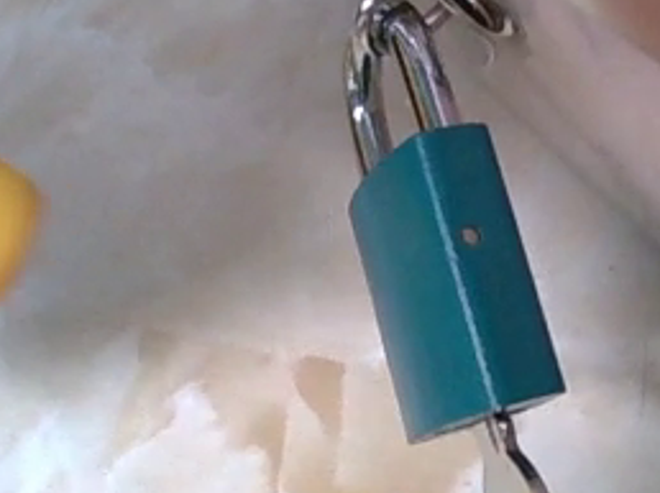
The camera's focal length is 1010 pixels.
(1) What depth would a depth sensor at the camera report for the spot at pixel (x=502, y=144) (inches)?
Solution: 6.1 in, roughly.
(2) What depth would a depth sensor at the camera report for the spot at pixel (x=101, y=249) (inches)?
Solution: 7.9 in, roughly.
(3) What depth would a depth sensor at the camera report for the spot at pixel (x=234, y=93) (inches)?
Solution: 8.1 in, roughly.
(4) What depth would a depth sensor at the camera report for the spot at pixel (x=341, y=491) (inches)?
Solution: 5.4 in, roughly.
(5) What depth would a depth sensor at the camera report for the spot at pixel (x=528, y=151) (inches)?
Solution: 5.9 in, roughly.
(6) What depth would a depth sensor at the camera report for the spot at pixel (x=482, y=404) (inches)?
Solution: 3.1 in, roughly.
